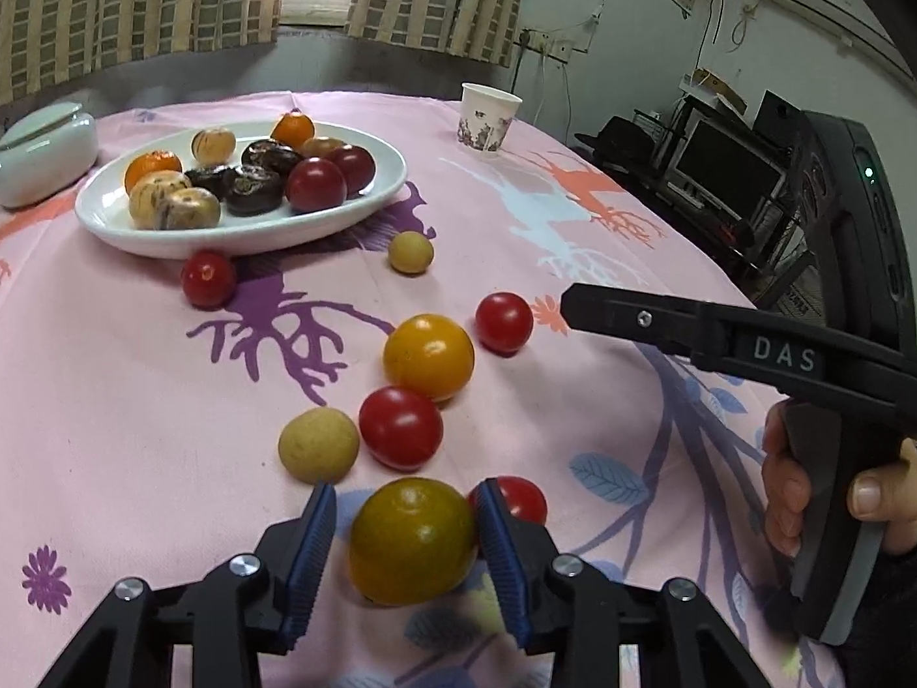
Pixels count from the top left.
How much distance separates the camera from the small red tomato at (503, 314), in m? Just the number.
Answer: 0.190
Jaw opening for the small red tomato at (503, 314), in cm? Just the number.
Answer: 3.0
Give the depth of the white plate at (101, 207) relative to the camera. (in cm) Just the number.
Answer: 20.8
